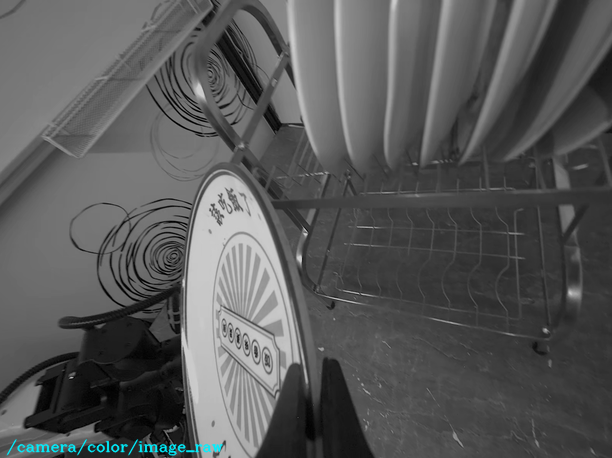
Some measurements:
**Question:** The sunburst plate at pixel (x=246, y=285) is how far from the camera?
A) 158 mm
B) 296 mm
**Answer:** A

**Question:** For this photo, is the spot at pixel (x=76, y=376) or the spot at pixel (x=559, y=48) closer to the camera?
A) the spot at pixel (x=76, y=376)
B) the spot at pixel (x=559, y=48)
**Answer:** B

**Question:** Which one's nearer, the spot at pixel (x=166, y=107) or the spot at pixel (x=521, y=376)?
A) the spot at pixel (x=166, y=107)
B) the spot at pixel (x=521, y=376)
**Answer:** B

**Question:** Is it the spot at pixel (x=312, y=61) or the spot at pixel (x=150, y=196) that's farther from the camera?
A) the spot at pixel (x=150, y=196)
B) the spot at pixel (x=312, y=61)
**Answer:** A

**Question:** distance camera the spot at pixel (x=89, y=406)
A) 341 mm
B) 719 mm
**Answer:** A

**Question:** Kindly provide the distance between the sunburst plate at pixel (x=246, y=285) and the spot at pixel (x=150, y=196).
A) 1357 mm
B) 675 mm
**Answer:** B

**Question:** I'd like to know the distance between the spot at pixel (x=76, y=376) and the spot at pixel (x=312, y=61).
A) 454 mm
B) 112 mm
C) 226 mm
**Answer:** A

